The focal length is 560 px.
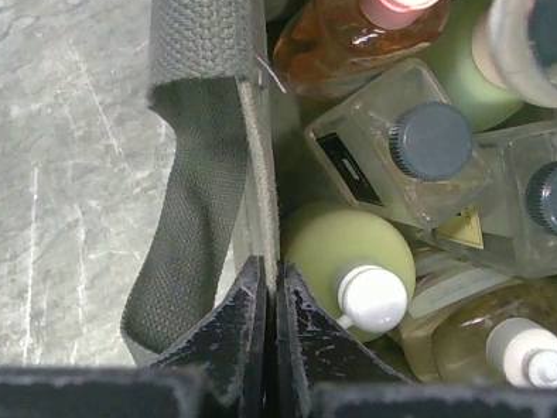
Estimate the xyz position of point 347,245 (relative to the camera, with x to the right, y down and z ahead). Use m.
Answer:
(0.036, 0.019, 0.295)

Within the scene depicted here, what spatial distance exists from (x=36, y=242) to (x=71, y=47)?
0.145 metres

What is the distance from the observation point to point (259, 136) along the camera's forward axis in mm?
123

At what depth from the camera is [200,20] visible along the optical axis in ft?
0.358

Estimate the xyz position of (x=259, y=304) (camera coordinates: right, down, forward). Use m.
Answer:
(-0.004, 0.018, 0.106)

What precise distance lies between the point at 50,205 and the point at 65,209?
0.012 metres

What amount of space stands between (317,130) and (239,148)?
0.590 ft

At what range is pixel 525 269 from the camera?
0.878 ft

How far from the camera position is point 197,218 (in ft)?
0.498

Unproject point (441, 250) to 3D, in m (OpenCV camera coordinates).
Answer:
(0.101, 0.026, 0.344)

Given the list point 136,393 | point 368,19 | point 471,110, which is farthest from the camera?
point 471,110

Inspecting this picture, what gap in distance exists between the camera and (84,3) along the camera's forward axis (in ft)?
1.305

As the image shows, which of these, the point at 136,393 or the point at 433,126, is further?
the point at 433,126

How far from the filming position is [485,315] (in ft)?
0.903

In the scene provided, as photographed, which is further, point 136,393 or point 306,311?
point 306,311

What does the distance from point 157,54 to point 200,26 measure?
0.041 feet

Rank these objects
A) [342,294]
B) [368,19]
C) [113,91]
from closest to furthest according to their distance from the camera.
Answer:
1. [368,19]
2. [342,294]
3. [113,91]

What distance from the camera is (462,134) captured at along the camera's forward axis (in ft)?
0.792

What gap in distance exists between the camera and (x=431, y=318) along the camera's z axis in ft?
0.982

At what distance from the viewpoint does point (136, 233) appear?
41.1 cm

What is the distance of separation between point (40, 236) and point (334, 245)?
232mm

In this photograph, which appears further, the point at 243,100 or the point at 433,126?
the point at 433,126

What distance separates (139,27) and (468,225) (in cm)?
26.9
